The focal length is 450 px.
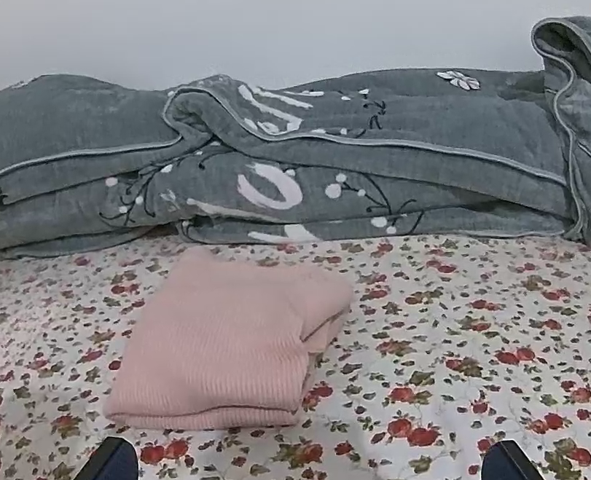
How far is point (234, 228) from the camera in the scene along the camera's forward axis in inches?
27.16

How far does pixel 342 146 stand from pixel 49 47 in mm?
832

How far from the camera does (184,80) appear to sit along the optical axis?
95.1cm

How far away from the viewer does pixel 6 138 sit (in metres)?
0.688

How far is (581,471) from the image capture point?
0.244 meters

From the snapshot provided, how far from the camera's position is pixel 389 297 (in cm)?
51.1

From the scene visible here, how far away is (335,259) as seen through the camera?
24.12 inches

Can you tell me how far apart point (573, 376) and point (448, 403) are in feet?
0.426

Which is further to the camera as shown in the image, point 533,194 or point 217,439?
point 533,194

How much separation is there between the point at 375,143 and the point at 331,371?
35.9 cm

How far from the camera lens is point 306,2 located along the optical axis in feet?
2.796

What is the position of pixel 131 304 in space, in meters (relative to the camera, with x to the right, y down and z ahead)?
(-0.222, 0.082, 0.575)

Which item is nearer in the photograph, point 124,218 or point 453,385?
point 453,385

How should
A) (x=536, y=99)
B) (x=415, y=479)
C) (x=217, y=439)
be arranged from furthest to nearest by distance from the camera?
(x=536, y=99)
(x=217, y=439)
(x=415, y=479)

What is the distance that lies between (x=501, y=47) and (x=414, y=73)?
0.211 metres

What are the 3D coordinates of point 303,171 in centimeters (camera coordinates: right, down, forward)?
(1.1, -10.1, 66.0)

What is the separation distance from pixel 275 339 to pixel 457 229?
37.7 centimetres

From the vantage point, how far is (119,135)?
71.3 centimetres

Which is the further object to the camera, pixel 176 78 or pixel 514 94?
pixel 176 78

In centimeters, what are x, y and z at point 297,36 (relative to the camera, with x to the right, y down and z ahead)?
(0.2, -43.2, 88.3)

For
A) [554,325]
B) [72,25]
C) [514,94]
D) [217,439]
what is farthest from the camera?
[72,25]

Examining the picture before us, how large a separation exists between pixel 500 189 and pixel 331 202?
0.805 ft

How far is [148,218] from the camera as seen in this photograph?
2.318 ft
